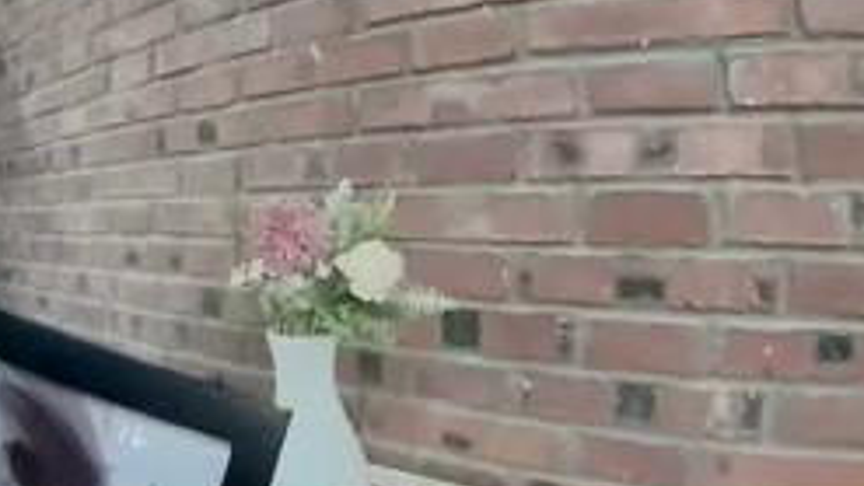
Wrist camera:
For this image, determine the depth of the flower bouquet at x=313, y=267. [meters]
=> 0.38 m
